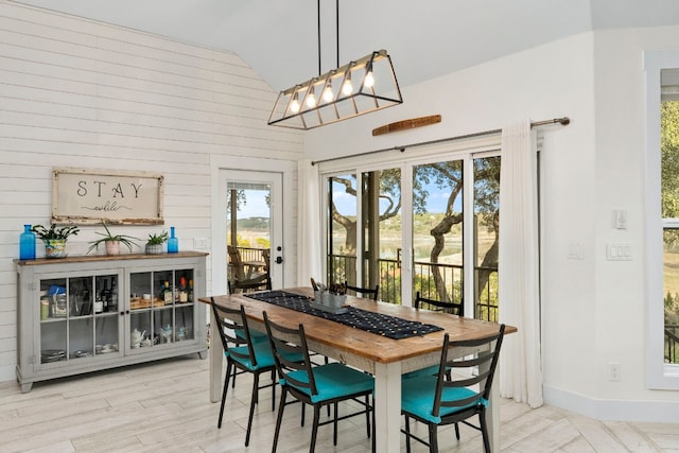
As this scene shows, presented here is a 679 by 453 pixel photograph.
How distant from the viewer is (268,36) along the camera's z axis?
4980 mm

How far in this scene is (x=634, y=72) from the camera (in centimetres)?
330

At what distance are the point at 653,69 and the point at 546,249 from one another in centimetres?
144

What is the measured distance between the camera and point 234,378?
400 centimetres

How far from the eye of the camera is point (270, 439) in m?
3.01

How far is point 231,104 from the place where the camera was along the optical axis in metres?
5.38

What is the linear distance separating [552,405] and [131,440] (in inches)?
117

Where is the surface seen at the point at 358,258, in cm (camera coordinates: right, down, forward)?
(21, 36, 527)

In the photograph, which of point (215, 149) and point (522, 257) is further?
point (215, 149)

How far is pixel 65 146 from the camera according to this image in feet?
14.4

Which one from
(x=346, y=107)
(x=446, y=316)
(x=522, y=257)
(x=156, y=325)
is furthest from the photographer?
(x=346, y=107)

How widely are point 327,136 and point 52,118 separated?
2819 millimetres

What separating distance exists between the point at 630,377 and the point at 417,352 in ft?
6.68

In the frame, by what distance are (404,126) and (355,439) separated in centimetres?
287

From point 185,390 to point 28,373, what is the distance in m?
1.28

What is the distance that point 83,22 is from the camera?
14.7 ft

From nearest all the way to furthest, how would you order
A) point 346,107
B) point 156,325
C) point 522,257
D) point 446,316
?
point 446,316 → point 522,257 → point 156,325 → point 346,107

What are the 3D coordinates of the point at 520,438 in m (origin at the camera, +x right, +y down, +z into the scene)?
(1.16, 1.36, 3.02)

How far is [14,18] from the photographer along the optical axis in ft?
13.6

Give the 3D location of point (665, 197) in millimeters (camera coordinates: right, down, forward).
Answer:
(2360, -207, 3406)

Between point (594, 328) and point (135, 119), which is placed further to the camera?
point (135, 119)

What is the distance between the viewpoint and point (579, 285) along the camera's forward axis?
3400 mm

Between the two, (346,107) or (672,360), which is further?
(346,107)
